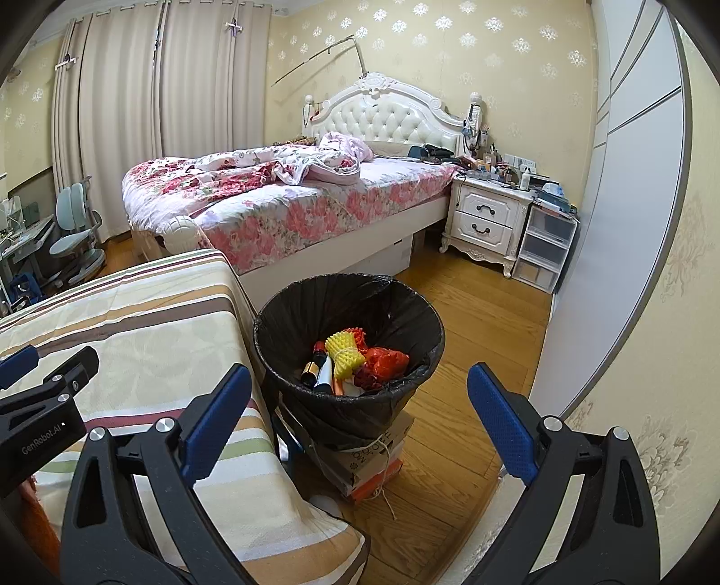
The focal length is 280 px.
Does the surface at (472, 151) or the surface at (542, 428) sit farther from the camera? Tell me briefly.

The surface at (472, 151), I'd say.

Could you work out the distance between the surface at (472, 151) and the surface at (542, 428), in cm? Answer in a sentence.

That's roughly 215 cm.

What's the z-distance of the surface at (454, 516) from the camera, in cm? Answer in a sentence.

It's about 55 cm away.

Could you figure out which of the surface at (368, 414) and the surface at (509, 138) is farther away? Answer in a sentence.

The surface at (509, 138), it's more distant.

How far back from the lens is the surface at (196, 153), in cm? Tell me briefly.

Depth: 231 cm.

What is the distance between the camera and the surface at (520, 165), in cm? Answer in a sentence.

The depth is 164 cm.

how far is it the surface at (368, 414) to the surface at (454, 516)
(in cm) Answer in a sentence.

It comes to 59 cm.

